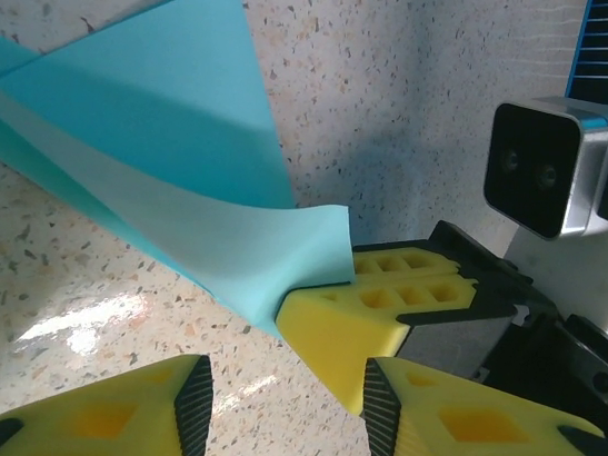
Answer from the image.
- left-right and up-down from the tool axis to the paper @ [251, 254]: Left 1.1 cm, up 0.5 cm
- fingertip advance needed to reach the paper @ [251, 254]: 4.1 cm
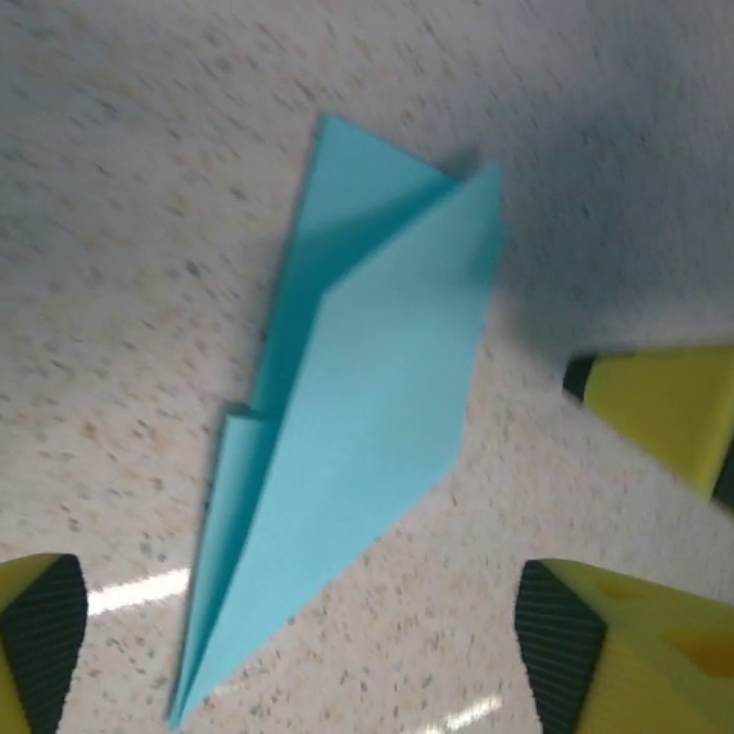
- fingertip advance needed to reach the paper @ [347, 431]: 9.7 cm
